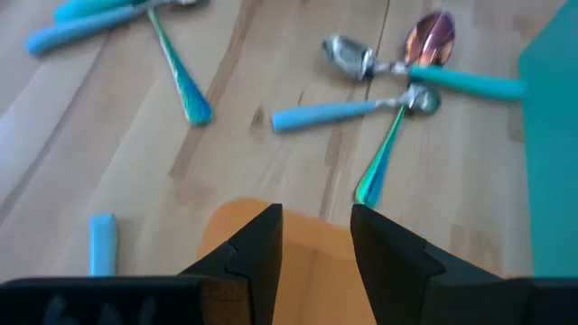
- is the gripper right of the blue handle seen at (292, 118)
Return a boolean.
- true
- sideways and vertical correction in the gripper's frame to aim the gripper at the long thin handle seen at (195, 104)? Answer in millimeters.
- Aligning the claw with the long thin handle seen at (195, 104) in the gripper's frame takes 88 mm to the left and 21 mm up.
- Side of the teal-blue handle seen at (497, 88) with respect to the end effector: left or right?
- Confirmed: right.
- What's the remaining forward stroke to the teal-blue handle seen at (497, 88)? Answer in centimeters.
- 17.4 cm from the fingertips.
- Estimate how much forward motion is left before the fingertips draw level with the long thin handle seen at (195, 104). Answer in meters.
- 0.139 m from the fingertips.
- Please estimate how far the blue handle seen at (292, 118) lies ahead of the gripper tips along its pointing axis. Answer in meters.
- Roughly 0.134 m ahead of the tips.
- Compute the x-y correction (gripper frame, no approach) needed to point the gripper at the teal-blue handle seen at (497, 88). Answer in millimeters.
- It's 175 mm to the right and 31 mm up in the gripper's frame.
